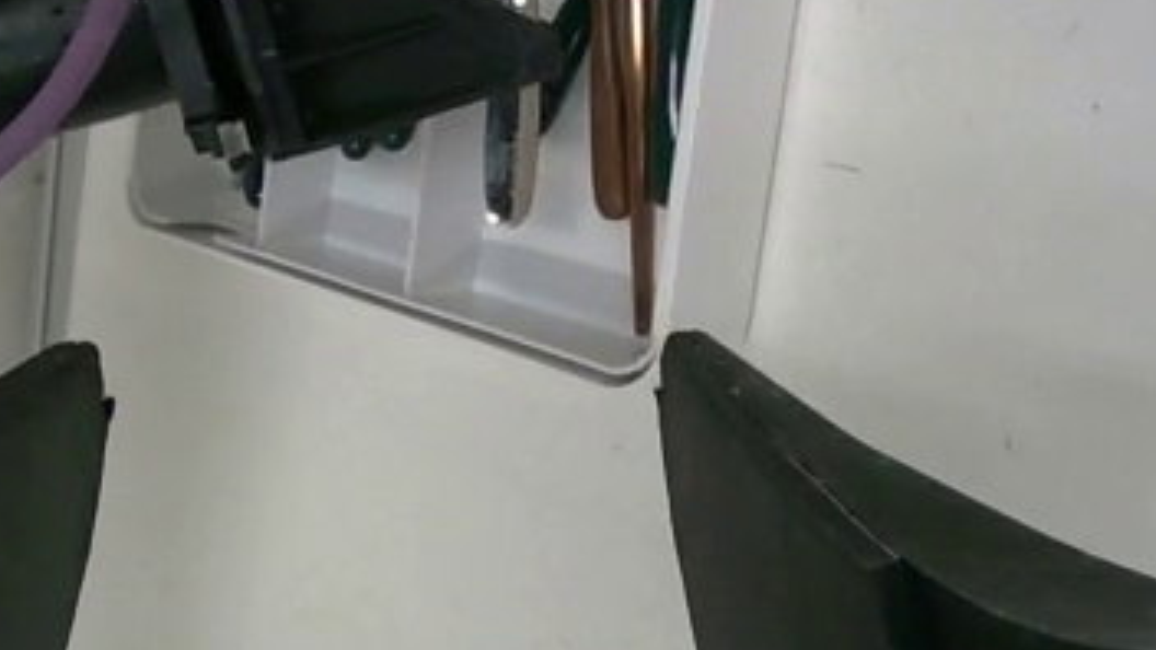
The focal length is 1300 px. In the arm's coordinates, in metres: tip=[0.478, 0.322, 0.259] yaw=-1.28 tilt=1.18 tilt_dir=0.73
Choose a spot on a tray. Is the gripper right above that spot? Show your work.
Tray: at (389, 228)
Where the gripper would land: (1094, 349)
Gap right in the image ≈ -0.234 m
Gap up in the image ≈ 0.045 m
Image right, in the arm's axes = (cos(yaw), sin(yaw)) = (cos(-1.28), sin(-1.28)) = (0.287, -0.958)
Image up, in the arm's axes = (-sin(yaw), cos(yaw)) = (0.958, 0.287)
Move = gap right * image right + gap up * image up = -0.234 * (0.287, -0.958) + 0.045 * (0.958, 0.287) = (-0.024, 0.237) m
Goal = tip + move = (0.478, 0.322) + (-0.024, 0.237) = (0.454, 0.559) m
Length of the move = sqrt((-0.024)^2 + 0.237^2) = 0.238 m
Lined up (within 0.02 m)? 0.238 >= 0.02, so no
